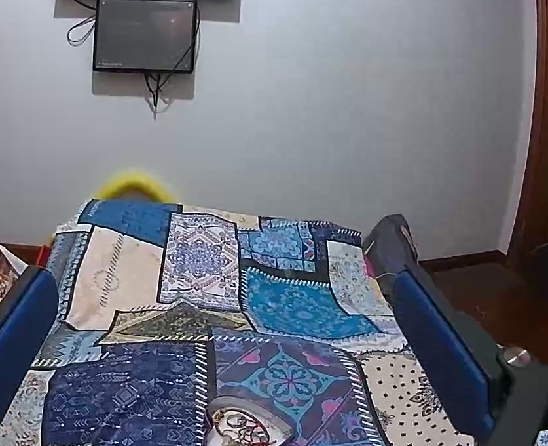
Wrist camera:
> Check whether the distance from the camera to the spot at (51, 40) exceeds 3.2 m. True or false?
False
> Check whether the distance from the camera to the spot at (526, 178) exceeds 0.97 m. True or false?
True
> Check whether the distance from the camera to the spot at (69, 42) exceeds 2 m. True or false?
False
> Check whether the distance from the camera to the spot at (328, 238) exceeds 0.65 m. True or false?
True
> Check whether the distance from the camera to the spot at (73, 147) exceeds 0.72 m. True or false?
True
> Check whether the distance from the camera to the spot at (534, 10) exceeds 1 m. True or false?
True
